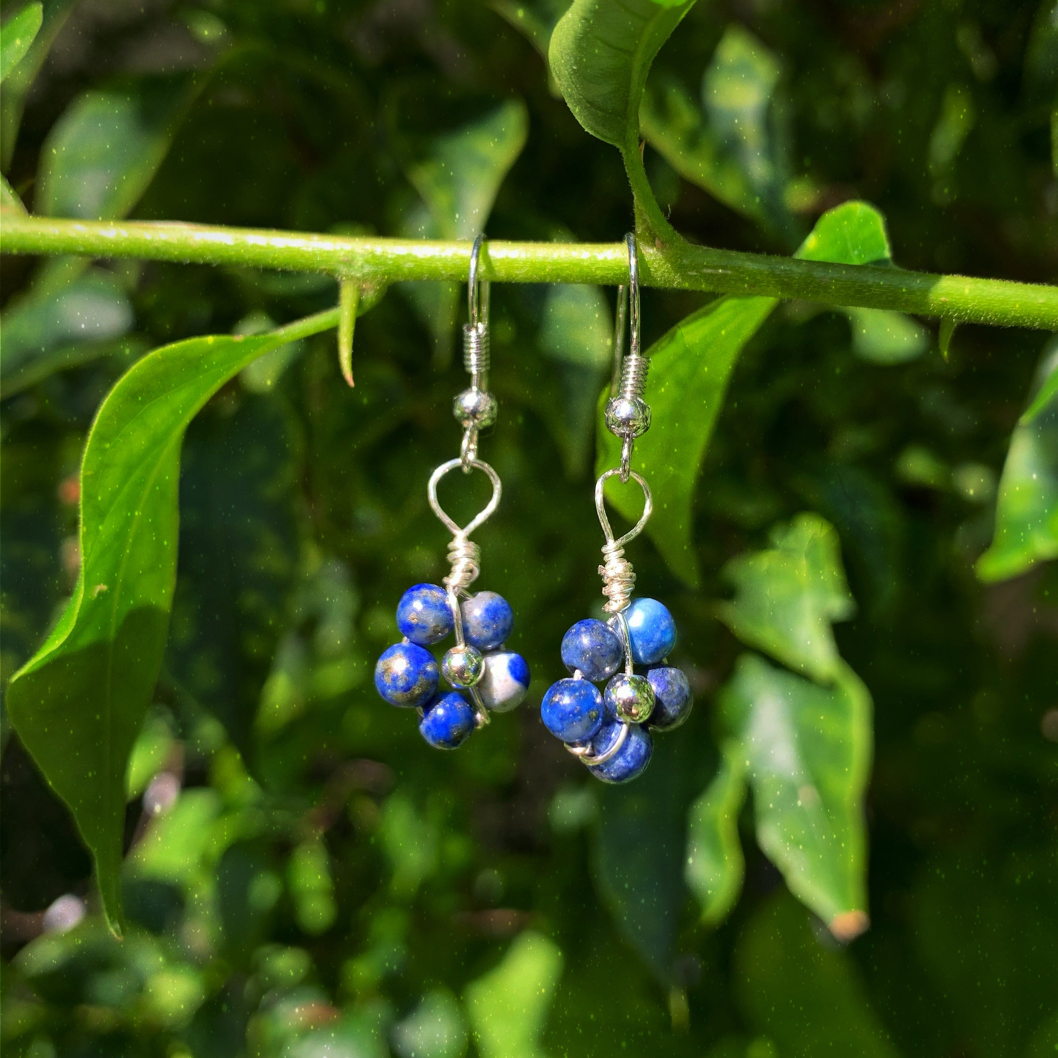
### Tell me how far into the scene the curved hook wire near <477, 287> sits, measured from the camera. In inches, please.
6.4 inches

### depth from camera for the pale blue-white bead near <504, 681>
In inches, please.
5.9 inches

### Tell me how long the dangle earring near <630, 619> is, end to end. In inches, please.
2.0 inches

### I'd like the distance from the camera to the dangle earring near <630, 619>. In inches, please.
5.9 inches

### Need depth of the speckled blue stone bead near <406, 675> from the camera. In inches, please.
5.8 inches

